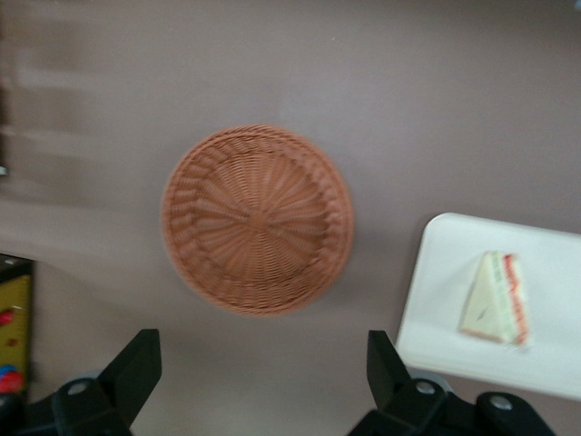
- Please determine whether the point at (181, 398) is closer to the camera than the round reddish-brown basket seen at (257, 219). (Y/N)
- N
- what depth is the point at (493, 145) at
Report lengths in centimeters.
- around 53.3 centimeters
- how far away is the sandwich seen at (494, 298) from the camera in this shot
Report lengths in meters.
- around 0.570 meters
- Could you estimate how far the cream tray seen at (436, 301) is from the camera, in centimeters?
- around 57.8 centimeters
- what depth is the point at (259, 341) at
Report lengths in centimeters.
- around 62.2 centimeters
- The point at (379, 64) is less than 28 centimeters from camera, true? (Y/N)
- N
